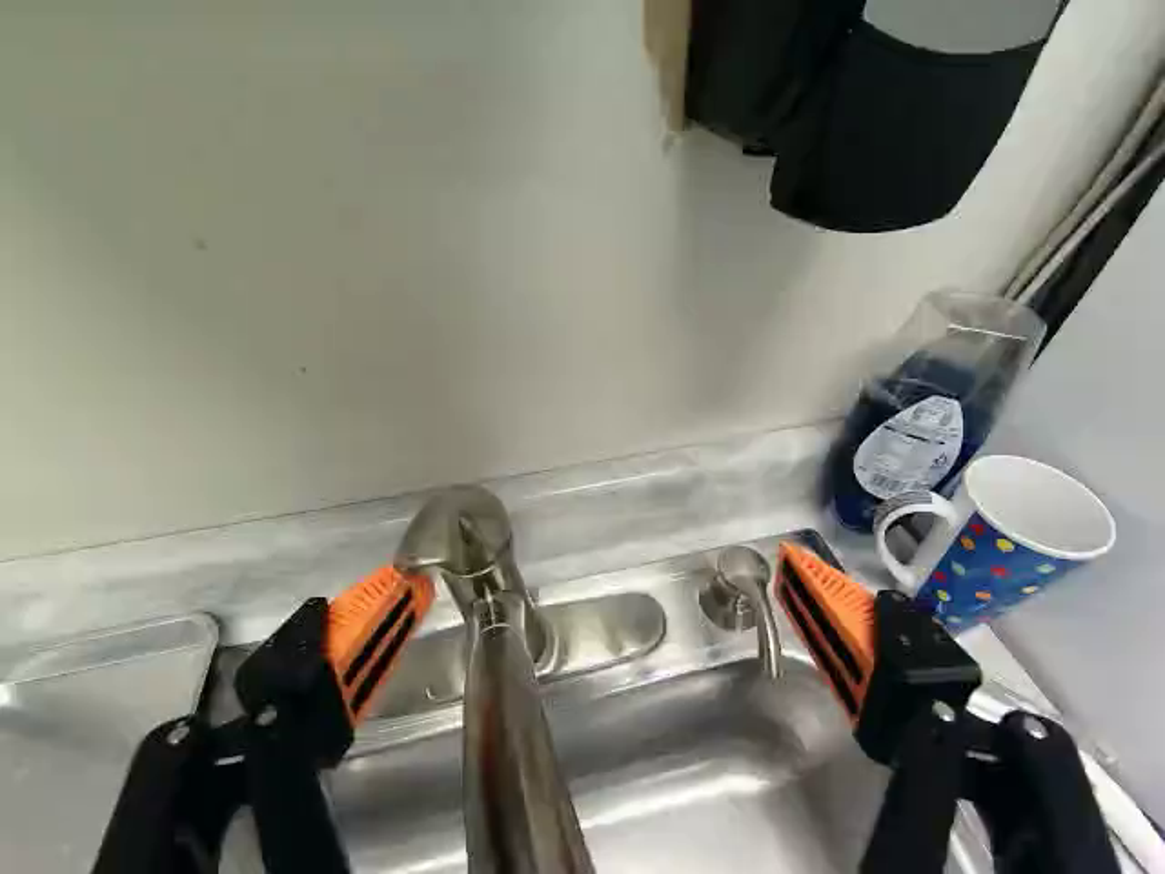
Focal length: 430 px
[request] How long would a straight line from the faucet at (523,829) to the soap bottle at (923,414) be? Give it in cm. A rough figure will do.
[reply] Approx. 35 centimetres
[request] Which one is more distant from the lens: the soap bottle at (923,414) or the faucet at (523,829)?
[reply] The soap bottle
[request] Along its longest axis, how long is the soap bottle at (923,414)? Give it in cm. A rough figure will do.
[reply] Approx. 21 centimetres
